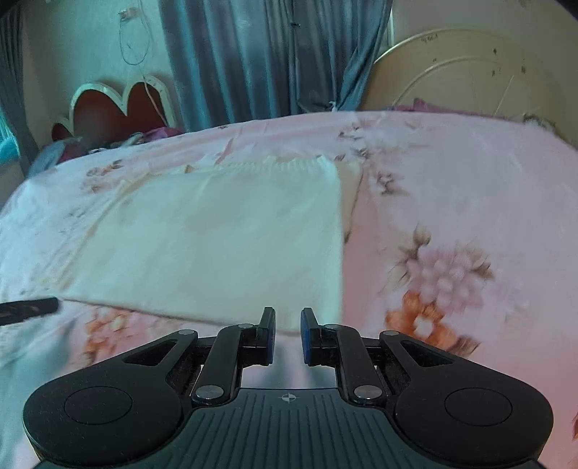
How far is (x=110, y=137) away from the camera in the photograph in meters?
1.65

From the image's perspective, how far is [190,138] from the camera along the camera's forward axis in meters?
0.56

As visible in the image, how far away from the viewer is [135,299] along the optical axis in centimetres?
23.7

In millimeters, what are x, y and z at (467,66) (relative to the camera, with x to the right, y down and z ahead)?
(1105, -1132, 1095)

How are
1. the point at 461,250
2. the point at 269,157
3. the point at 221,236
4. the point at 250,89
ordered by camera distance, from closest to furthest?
the point at 461,250 → the point at 221,236 → the point at 269,157 → the point at 250,89

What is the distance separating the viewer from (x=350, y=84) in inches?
52.05

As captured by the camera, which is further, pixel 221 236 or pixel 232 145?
pixel 232 145

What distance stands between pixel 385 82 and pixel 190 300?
162.9 centimetres

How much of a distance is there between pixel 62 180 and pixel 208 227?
0.63m

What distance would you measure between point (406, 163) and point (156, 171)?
0.46m

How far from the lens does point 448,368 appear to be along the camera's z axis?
60 millimetres

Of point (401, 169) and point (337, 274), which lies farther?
point (401, 169)

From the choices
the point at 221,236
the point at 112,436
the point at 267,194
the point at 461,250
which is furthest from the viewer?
the point at 267,194

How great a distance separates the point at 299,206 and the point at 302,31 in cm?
143.4

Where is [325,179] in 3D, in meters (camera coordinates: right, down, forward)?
(0.048, -0.093, 0.352)

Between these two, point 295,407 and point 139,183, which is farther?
point 139,183

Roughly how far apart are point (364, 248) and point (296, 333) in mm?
111

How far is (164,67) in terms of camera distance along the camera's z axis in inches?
52.94

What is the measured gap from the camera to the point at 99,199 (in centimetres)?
43.4

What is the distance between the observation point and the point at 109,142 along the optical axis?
164.9 cm

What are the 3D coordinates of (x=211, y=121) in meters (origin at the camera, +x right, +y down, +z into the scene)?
(-0.502, -0.827, 1.556)

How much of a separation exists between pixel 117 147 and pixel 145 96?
1.345 feet

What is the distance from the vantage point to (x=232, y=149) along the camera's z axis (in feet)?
1.57
